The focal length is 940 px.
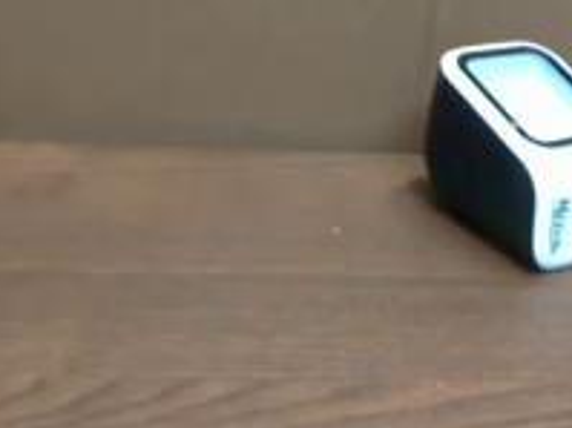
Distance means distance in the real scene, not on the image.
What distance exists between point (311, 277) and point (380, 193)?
117 millimetres

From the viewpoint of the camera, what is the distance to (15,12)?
0.585 m

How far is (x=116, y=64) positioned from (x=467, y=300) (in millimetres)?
276

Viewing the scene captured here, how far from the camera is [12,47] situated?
594mm

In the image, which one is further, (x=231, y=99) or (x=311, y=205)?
(x=231, y=99)

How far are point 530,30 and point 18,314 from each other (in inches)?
14.77

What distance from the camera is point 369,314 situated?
0.461m

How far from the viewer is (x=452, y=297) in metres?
0.482

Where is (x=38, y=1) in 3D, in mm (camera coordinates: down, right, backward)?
(-132, -154, -583)

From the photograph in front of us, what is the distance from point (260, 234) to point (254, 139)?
124 mm

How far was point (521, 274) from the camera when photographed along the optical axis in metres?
0.509

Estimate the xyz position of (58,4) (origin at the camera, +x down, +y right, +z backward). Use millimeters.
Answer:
(-130, -142, -585)

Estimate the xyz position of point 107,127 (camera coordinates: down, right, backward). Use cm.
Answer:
(-5.7, -11.9, -62.3)

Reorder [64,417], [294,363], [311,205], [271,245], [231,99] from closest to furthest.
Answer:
[64,417], [294,363], [271,245], [311,205], [231,99]

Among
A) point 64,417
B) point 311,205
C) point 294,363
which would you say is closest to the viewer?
point 64,417

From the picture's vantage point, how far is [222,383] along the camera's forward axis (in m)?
0.401

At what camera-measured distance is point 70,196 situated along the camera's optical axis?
0.550 meters

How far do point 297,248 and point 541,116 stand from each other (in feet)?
0.498

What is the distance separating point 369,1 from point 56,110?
0.704 ft

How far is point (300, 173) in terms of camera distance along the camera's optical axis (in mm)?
605

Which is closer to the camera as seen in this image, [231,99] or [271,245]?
[271,245]

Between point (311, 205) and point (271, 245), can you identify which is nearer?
point (271, 245)

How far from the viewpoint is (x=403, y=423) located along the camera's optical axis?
38.7 centimetres
